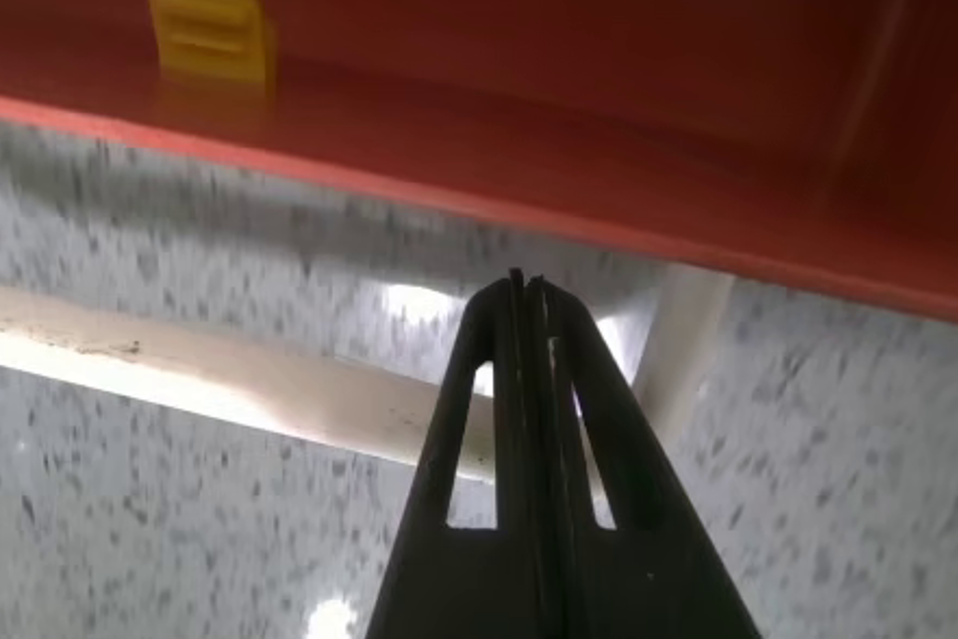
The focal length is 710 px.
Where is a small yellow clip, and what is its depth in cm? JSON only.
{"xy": [209, 38], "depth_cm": 11.2}
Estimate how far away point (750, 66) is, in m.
0.122
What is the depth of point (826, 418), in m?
0.147
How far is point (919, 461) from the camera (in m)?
0.147
